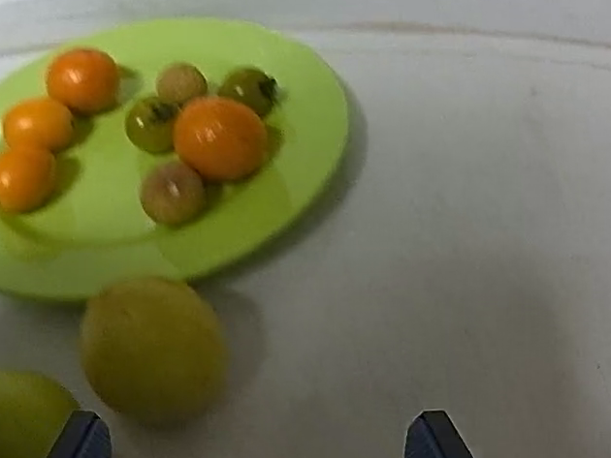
Q: The yellow-green fruit at (154,352) would vanish from the frame earliest under a pan in which direction, right or left?
A: right
Q: To hold on to the brown round fruit at (171,191) for as long as possible while panning, which way should the camera go, right or left?
A: left
